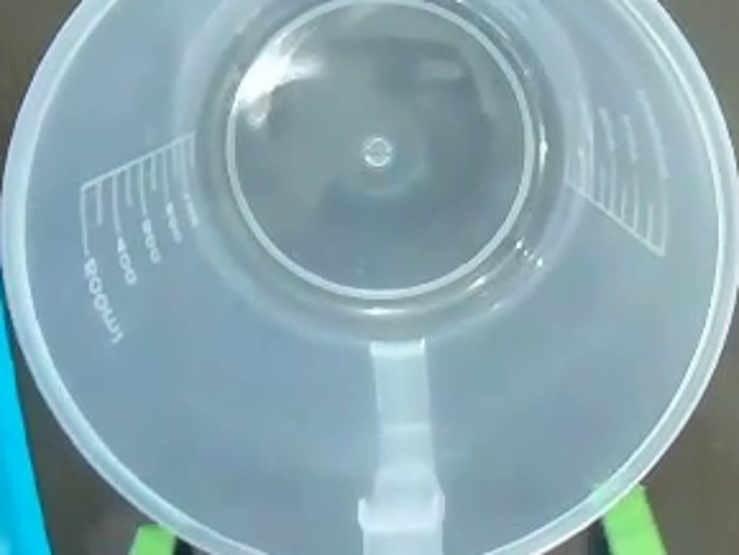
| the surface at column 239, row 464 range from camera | 13.9 cm |
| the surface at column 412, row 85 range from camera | 21.7 cm |
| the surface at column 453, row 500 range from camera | 13.6 cm |
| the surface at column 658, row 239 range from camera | 13.2 cm |
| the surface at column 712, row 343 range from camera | 11.1 cm |
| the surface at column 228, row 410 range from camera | 15.2 cm |
